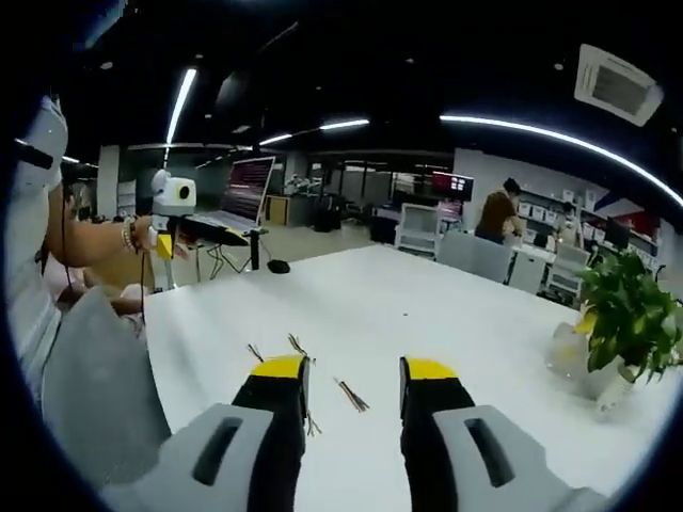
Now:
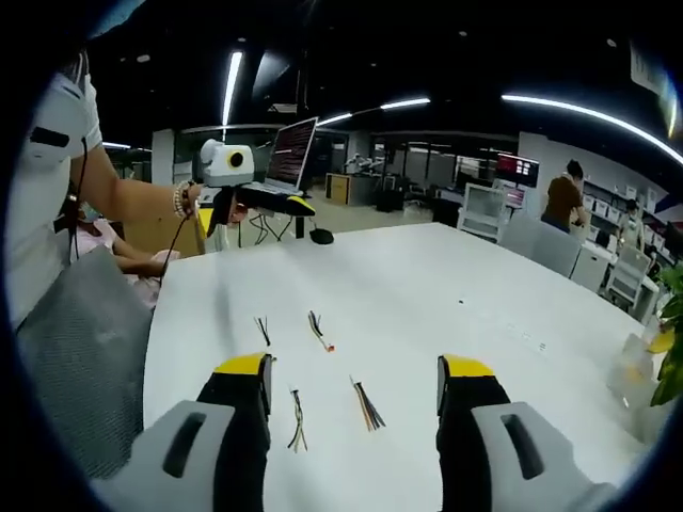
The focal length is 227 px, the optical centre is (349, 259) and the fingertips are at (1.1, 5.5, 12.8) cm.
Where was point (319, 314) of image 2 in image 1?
[297, 335]
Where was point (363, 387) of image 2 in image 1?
[346, 384]
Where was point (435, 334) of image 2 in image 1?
[395, 342]
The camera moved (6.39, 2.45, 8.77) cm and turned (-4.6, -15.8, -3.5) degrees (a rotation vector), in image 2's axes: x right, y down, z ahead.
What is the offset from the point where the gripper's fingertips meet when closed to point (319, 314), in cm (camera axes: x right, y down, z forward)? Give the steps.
Match in image 1: (297, 335)
Lens distortion: too large to triangulate
Depth ≈ 38.4 cm
Right of the camera ≈ -5.2 cm
Down from the camera ≈ 9.5 cm
From the fingertips = (right, down, depth) - fingertips = (-5.2, 9.5, 38.4) - (1.1, 5.5, 12.8) = (-6.3, 4.0, 25.6) cm
Is that point where the fingertips would close? no
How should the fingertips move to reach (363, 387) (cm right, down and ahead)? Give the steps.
Match in image 1: (346, 384)
Lens distortion: too large to triangulate
Depth ≈ 25.1 cm
Right of the camera ≈ 1.7 cm
Down from the camera ≈ 16.1 cm
From the fingertips = (right, down, depth) - fingertips = (1.7, 16.1, 25.1) - (1.1, 5.5, 12.8) = (0.6, 10.6, 12.3) cm
Is that point where the fingertips would close? no
